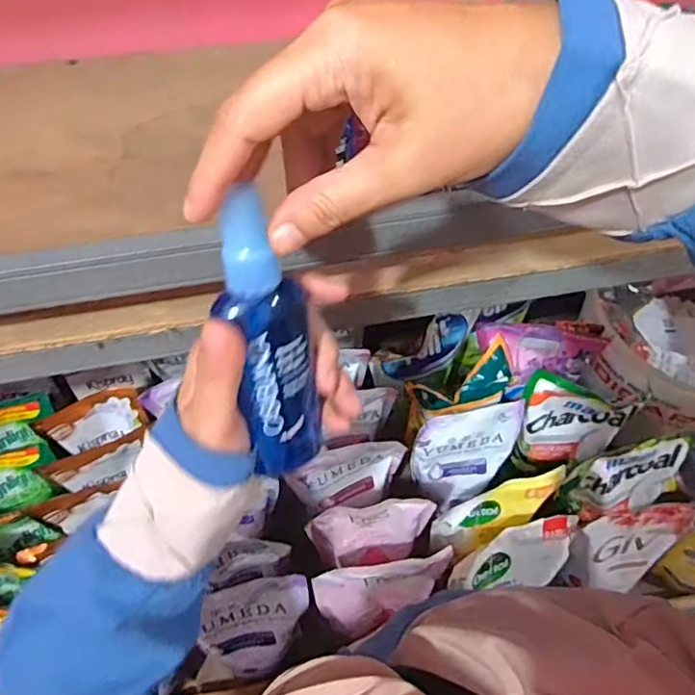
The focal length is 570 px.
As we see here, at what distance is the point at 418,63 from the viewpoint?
0.171m

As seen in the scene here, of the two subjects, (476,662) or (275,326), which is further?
(476,662)

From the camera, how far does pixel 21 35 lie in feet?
1.636

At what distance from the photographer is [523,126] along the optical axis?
7.03 inches

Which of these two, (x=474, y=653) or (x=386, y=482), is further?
(x=386, y=482)

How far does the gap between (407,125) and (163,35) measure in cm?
42.4

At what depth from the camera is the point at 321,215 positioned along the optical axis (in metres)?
0.203

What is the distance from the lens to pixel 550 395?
619 mm

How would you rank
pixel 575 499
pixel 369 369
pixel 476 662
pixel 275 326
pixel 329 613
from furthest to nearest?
1. pixel 369 369
2. pixel 575 499
3. pixel 329 613
4. pixel 476 662
5. pixel 275 326

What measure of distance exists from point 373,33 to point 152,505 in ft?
0.722

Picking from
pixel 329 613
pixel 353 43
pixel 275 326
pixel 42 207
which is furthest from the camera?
pixel 329 613

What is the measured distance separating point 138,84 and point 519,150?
16.36 inches

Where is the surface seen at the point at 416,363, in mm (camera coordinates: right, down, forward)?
(86, 20, 719)

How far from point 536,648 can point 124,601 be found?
0.647 ft

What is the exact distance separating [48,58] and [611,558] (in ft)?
2.400

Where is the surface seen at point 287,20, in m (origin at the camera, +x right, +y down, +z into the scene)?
(-0.054, -0.291, 0.510)

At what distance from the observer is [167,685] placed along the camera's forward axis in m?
0.614

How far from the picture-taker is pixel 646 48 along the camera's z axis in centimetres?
16.9

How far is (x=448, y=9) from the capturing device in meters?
0.176

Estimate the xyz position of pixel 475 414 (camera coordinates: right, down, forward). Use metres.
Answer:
(0.140, 0.074, 0.632)

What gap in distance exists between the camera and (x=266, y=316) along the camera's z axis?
253 millimetres

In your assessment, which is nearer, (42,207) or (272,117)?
(272,117)

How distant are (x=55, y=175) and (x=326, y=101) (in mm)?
349
